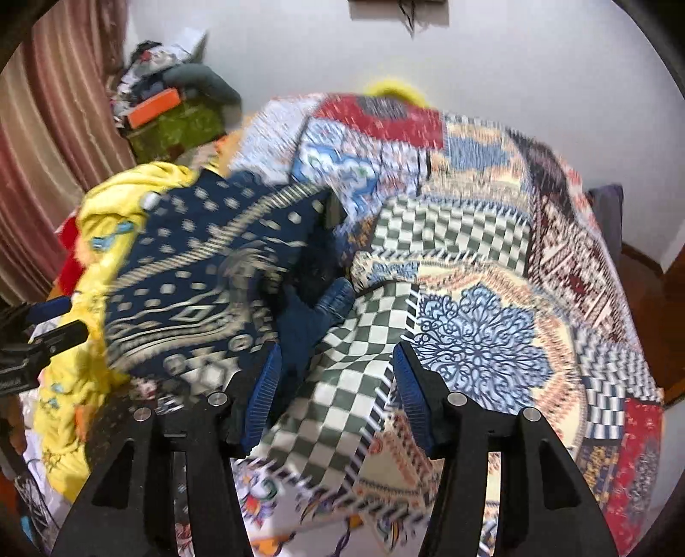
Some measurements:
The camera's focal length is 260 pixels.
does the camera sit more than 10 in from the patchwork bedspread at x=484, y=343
no
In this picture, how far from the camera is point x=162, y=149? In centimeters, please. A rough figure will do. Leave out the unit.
103
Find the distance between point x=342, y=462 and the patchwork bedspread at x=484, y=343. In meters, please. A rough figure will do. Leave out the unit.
0.13
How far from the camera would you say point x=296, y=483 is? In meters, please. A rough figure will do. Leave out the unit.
0.14
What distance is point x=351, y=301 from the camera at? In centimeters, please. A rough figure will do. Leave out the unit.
24
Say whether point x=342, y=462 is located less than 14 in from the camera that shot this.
yes
